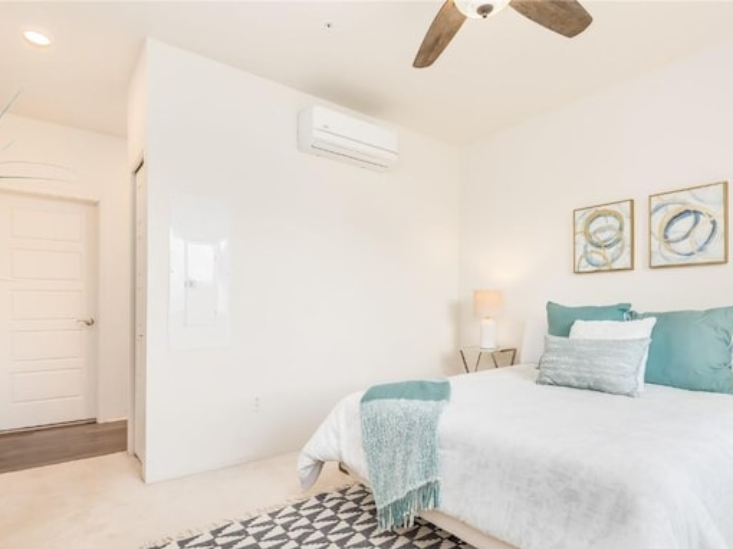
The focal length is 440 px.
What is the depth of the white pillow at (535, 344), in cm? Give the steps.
Opposite edges: (538, 316), (529, 364)
Actual size ≈ 36.4 cm
Apparent size = √((538 − 529)² + (364 − 316)²) = 49 px
Distance from the camera = focal length × actual size / apparent size = 440 × 36.4 / 49 = 326.9 cm
